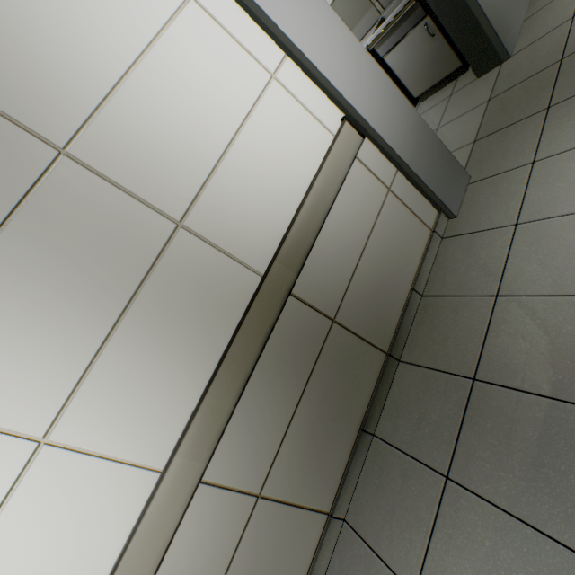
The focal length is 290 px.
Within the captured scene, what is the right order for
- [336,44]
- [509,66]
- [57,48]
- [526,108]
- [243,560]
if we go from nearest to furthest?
1. [57,48]
2. [243,560]
3. [336,44]
4. [526,108]
5. [509,66]

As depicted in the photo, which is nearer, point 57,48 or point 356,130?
point 57,48

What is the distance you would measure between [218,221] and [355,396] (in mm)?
1314

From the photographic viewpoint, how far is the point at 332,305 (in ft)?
5.67

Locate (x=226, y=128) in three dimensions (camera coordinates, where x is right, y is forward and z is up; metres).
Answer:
(-0.31, 1.45, 0.81)

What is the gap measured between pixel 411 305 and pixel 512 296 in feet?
1.90

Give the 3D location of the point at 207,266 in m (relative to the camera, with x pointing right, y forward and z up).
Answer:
(-0.39, 1.39, 0.10)

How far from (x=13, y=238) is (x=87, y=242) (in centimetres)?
23

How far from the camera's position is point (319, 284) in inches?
66.4

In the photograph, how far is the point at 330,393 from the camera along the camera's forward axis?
170 cm

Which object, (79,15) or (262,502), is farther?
(262,502)

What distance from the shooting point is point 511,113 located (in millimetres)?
2275

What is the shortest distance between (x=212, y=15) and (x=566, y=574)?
107 inches

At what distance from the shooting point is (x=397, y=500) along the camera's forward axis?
1519mm

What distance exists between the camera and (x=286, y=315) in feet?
5.18

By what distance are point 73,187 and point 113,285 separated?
0.42m

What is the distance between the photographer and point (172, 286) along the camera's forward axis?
131 cm

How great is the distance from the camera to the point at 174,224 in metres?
1.33

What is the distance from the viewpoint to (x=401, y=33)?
303 centimetres

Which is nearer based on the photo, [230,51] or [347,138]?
[230,51]

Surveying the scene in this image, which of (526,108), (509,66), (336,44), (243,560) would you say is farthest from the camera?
(509,66)

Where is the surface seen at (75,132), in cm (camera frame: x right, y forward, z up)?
(-85, 116, 63)

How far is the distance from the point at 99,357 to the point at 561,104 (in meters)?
3.13
